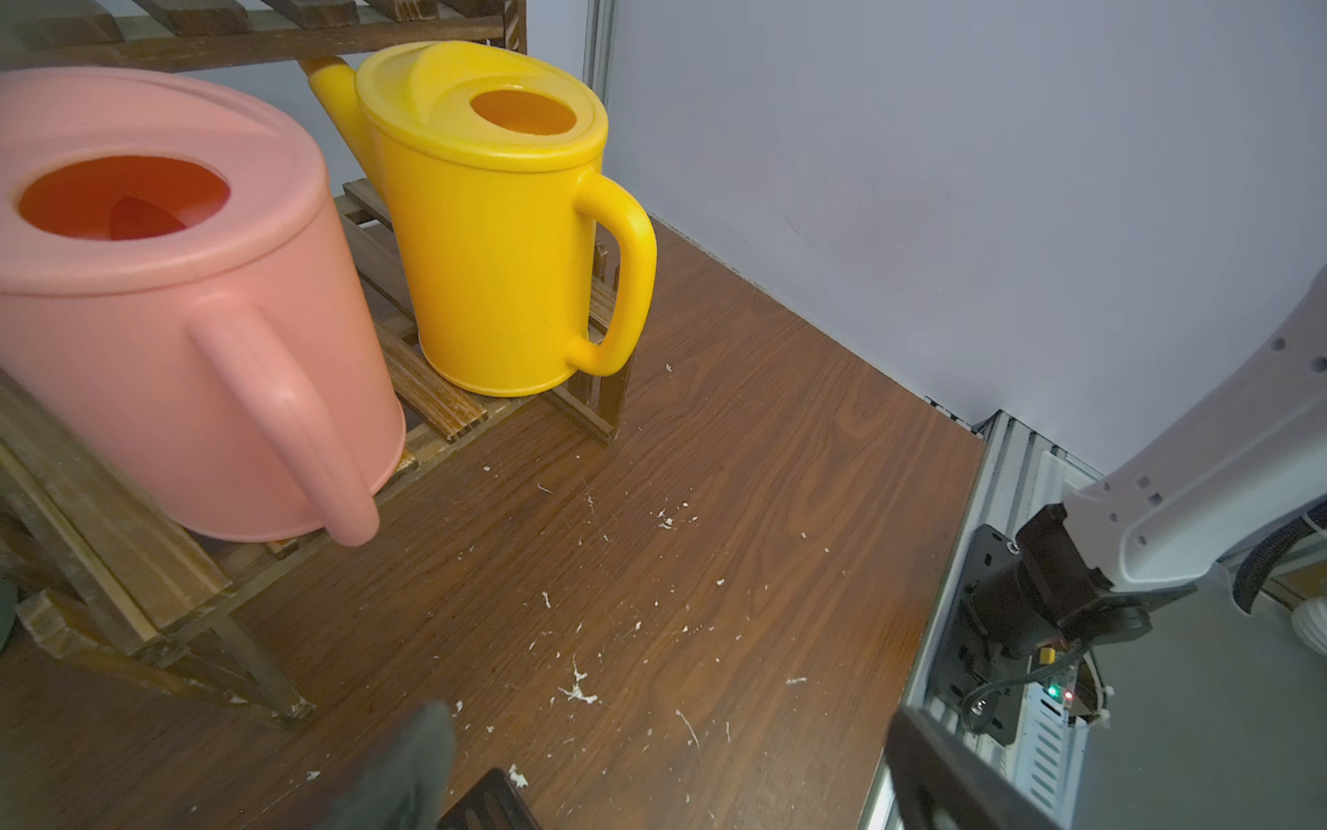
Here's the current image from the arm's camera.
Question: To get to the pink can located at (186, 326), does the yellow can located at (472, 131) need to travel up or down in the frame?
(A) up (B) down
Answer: (B)

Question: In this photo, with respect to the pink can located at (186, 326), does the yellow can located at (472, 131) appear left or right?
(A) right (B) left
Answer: (A)

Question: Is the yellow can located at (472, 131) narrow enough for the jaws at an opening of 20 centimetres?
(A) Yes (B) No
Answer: (A)

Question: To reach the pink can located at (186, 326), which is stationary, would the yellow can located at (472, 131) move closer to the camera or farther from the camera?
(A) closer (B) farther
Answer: (A)

